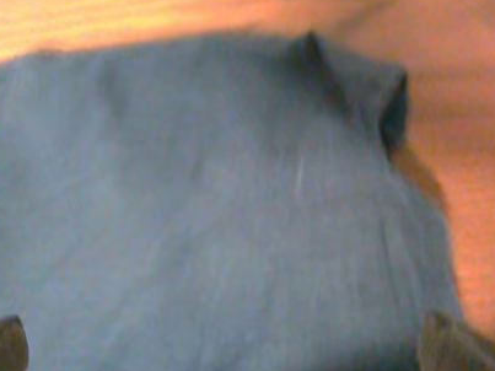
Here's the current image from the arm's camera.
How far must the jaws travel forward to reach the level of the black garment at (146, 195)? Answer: 15.7 cm.
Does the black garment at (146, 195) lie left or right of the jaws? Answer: Left.
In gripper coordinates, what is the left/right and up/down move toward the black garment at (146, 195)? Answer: 4.6 cm left / 2.9 cm down.
